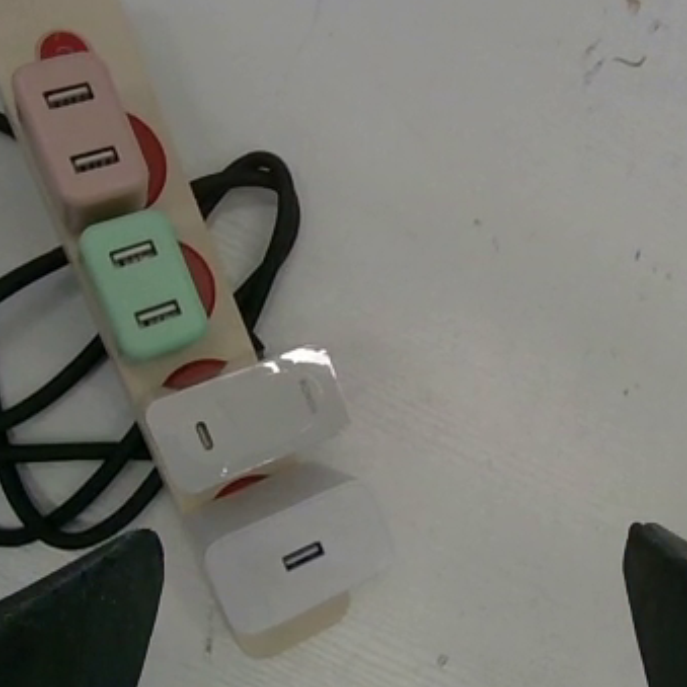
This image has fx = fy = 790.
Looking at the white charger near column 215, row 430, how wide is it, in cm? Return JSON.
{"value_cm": 2.8}
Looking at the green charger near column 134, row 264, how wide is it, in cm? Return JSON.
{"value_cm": 2.6}
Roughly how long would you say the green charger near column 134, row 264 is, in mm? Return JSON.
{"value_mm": 40}
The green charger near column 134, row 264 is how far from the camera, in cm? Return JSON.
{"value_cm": 22.3}
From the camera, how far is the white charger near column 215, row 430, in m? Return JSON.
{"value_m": 0.222}
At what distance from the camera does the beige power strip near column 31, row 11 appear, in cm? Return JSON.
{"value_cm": 25.0}
